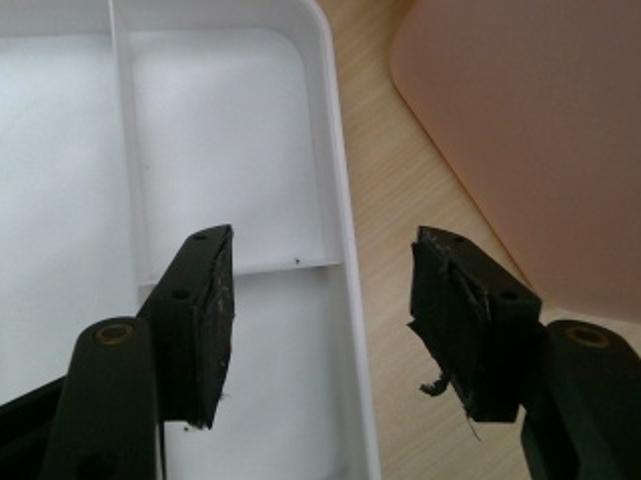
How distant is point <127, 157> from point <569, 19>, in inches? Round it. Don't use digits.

Six inches

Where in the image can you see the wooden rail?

Not found

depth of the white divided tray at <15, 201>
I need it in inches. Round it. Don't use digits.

Six inches

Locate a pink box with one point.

<585, 151>

